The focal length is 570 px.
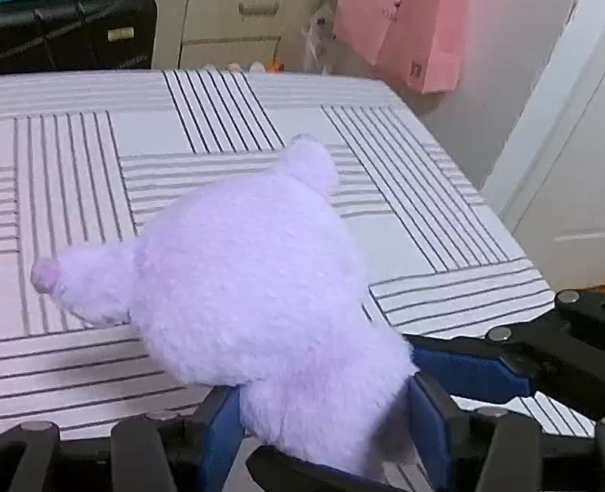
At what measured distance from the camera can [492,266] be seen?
15.71 inches

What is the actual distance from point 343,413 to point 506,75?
2.864 feet

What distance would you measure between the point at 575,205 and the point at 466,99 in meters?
0.374

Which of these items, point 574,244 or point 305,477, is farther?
point 574,244

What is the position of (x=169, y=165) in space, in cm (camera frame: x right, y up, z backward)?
(-9.2, 5.6, -38.8)

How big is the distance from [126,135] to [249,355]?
294mm

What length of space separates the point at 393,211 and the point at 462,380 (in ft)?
0.834

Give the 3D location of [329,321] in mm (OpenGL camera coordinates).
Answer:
(7, -21, -158)

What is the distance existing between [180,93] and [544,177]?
31.44 inches

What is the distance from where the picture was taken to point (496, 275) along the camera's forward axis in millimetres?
393

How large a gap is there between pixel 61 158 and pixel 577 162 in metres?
0.961

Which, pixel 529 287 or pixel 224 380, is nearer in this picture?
pixel 224 380

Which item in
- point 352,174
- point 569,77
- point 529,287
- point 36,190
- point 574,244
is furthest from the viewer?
point 574,244

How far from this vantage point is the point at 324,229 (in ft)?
0.564

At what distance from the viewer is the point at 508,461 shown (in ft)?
0.272

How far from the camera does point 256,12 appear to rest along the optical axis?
49.79 inches

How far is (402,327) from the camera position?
0.336 meters

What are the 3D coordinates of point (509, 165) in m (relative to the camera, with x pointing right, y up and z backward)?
(0.363, 0.144, -0.962)

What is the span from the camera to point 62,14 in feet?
2.667

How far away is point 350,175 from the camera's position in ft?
1.423

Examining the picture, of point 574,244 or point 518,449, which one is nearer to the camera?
point 518,449

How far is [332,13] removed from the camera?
125.5cm

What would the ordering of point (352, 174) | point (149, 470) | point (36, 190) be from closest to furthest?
1. point (149, 470)
2. point (36, 190)
3. point (352, 174)
